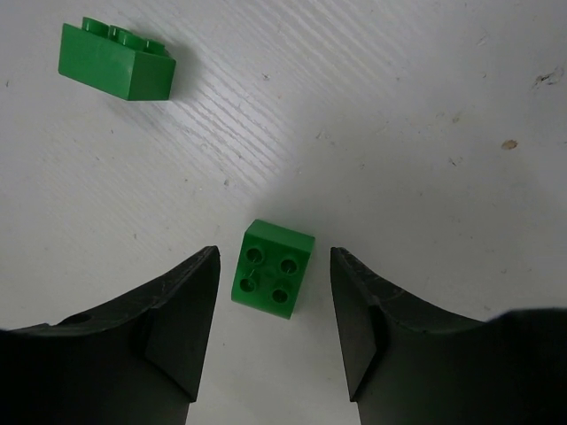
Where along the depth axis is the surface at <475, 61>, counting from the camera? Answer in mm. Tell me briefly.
The surface at <475, 61> sits about 137 millimetres away.
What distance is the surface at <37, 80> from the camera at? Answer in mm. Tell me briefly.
I'd estimate 172 millimetres.
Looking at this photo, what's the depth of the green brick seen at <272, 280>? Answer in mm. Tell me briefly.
It's about 164 millimetres away.
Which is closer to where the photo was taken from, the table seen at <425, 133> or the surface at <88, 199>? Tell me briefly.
Looks like the table seen at <425, 133>.
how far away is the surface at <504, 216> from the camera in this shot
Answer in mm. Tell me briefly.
Looks like 154 millimetres.
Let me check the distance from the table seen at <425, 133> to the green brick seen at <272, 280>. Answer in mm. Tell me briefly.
Around 95 millimetres.
